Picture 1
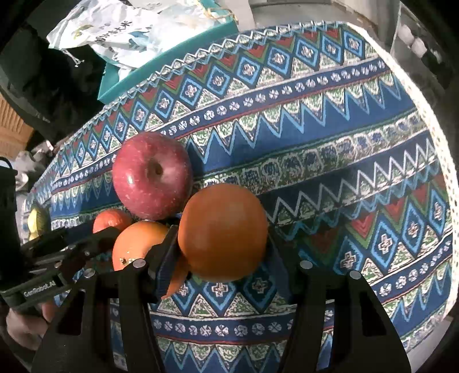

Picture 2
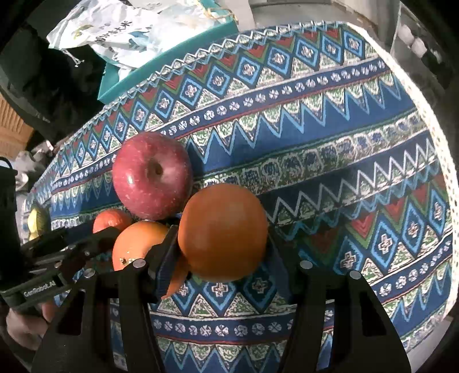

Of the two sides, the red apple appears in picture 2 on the left.
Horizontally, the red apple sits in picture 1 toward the left.
